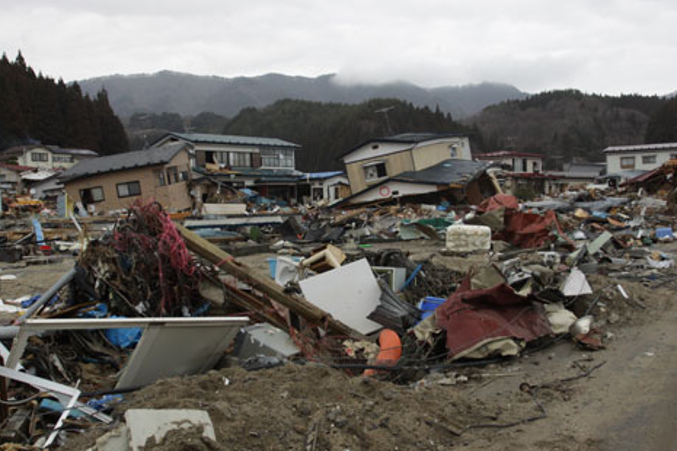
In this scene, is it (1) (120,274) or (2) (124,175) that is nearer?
(1) (120,274)

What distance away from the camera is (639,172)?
48.2m

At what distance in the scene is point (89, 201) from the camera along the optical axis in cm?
3494

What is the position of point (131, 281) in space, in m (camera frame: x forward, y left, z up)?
(6.35, 2.39, -0.65)

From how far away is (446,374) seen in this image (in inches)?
233

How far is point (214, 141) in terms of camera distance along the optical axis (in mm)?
41717

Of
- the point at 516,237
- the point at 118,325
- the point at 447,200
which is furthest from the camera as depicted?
the point at 447,200

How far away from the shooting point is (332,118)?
76.2m

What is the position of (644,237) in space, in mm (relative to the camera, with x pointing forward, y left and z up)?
(15886, -9115, -368)

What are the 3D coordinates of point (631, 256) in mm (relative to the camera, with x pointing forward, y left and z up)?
(12458, -6837, -730)

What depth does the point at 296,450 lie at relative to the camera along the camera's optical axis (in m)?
3.78

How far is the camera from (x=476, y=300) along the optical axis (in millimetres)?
6580

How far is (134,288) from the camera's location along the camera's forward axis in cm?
631

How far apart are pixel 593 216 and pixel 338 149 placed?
51.0 metres

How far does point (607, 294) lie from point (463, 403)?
408cm

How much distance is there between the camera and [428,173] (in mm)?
32944

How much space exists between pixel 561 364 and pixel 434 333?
147cm

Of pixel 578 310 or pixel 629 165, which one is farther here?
pixel 629 165

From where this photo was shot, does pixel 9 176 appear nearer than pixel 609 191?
No

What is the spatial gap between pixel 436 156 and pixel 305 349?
104 feet

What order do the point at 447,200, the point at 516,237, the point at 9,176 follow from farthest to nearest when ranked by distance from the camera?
the point at 9,176 → the point at 447,200 → the point at 516,237

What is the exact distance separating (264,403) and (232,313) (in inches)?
99.3

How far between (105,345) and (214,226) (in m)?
17.0
